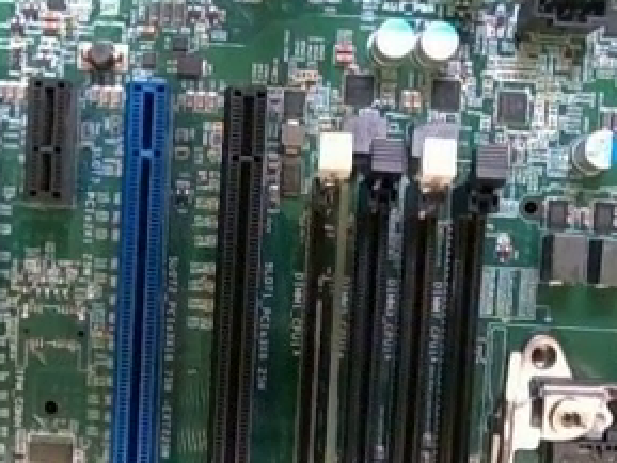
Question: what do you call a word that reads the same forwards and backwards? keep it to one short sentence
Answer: it's called a palindrome.

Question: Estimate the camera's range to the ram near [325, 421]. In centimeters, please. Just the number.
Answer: 17.8

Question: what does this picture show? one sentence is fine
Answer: it shows a close-up of a computer motherboard with expansion slots, memory slots and lots of small components.

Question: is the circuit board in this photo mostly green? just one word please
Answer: yes

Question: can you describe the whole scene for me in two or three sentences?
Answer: this is a close-up of a green computer motherboard covered in small electronic parts and white printed labels. long expansion slots run up and down on the left, with memory slots that have white and dark latches near the middle. part of a silver metal bracket shows in the lower right corner.

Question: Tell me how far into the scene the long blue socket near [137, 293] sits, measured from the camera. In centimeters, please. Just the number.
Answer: 17.3

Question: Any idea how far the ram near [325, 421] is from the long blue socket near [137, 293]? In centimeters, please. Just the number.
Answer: 4.8

